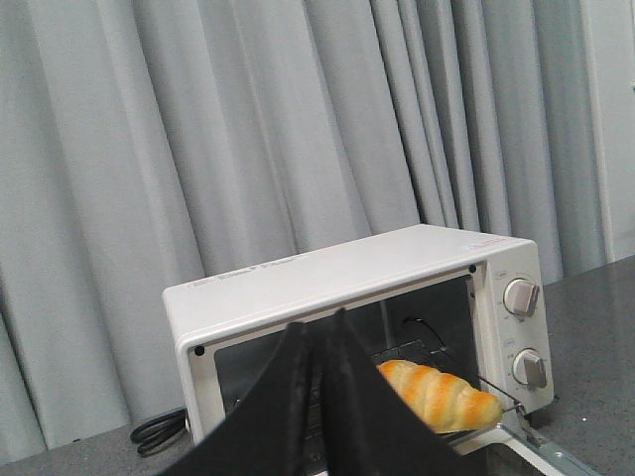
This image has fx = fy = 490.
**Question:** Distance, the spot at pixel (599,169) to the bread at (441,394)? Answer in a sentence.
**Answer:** The distance is about 79.1 cm.

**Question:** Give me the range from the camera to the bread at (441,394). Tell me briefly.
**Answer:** 41.5 cm, roughly.

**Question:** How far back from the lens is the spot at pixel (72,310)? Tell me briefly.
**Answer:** Maybe 64.9 cm.

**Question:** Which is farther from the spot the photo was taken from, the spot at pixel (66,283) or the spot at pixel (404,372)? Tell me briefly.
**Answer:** Probably the spot at pixel (66,283).

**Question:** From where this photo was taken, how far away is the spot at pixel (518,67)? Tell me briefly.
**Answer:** Close to 92.2 cm.

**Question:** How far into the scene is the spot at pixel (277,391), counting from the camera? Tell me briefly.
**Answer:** Around 8.1 cm.

